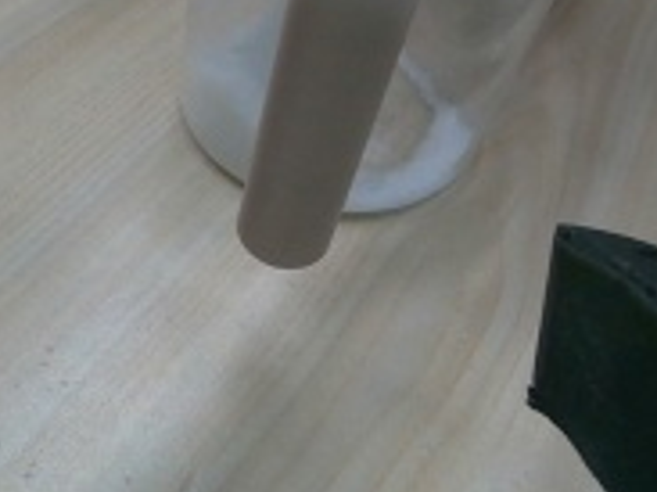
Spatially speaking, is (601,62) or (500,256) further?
(601,62)

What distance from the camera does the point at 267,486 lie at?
0.552 feet

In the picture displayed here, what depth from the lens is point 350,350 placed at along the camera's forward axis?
0.632ft

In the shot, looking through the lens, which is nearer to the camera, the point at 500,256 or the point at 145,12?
the point at 500,256

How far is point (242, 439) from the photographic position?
0.173m

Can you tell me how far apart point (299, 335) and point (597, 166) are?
0.371 ft

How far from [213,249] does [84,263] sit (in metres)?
0.033

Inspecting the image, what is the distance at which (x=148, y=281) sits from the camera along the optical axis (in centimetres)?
19.0

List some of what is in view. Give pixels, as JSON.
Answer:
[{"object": "long beige handle", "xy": [328, 87]}]

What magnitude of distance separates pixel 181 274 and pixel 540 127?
0.126 metres

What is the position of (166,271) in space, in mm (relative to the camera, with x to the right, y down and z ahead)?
(-41, 6, 193)

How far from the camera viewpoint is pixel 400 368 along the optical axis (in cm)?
19.4

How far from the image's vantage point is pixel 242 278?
7.76 inches

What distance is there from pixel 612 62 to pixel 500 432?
0.149 m

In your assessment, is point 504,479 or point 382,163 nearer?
point 504,479

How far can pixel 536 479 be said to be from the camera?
0.186 m

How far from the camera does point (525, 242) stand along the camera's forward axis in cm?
22.6

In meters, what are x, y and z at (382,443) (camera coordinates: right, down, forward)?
(0.011, 0.044, 0.181)
